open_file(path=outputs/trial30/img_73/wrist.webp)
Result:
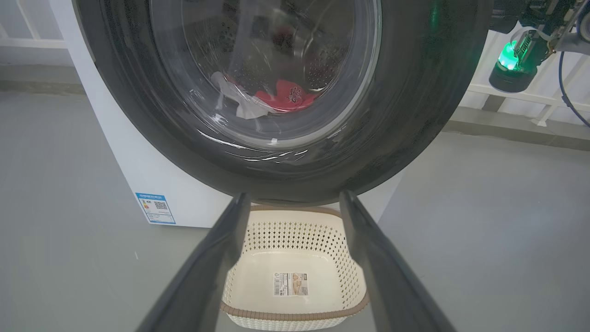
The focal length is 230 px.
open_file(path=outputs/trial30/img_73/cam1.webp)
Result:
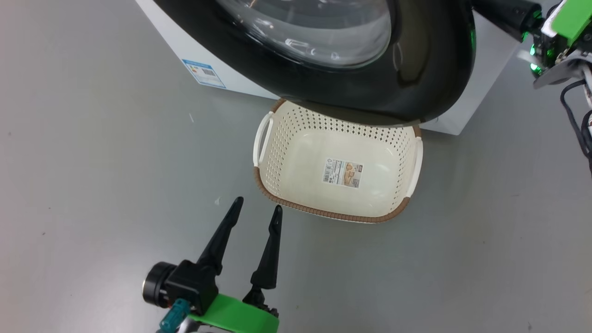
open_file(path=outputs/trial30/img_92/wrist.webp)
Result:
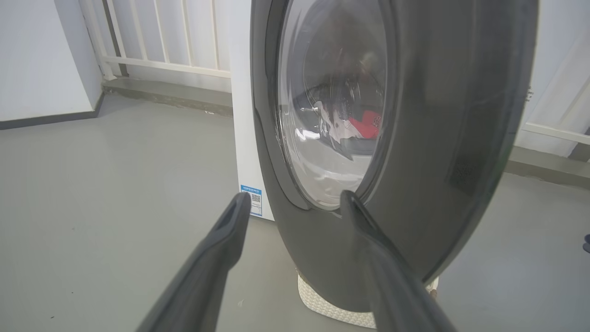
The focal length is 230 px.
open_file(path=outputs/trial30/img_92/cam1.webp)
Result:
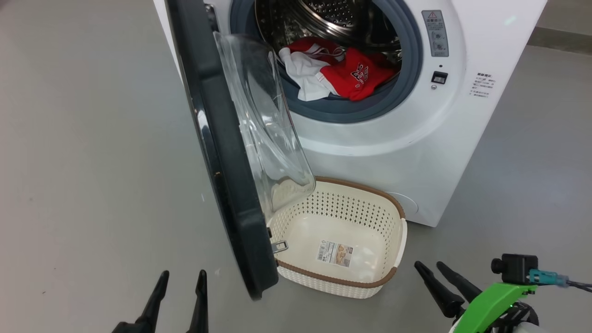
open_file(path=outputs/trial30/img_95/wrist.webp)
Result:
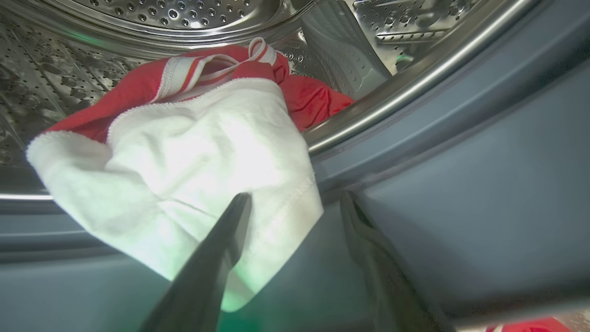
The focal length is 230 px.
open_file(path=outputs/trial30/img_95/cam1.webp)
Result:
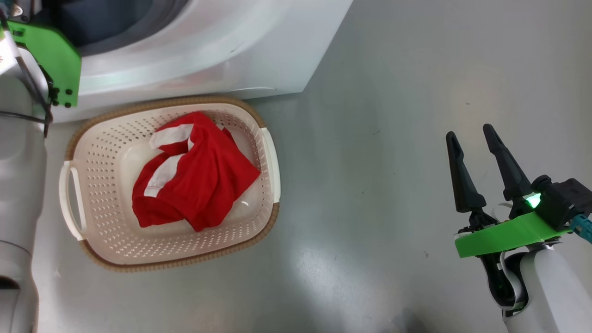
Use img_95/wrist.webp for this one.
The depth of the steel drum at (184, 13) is 0.284 m.
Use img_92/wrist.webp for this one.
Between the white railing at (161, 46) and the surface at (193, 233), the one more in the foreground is the surface at (193, 233).
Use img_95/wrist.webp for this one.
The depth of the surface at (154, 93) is 0.132 m.
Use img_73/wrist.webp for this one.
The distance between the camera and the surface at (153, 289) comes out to 0.447 m.
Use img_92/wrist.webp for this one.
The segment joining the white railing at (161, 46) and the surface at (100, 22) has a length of 0.344 m.
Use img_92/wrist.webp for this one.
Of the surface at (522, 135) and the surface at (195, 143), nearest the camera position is the surface at (195, 143).
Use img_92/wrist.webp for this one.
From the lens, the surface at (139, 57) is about 1.223 m away.
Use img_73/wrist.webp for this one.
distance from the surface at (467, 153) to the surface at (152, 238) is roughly 1.382 m
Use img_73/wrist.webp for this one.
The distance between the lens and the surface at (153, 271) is 0.472 m.
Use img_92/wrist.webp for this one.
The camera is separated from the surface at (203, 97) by 1.219 m.
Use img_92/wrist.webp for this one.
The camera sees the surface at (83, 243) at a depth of 0.539 m.
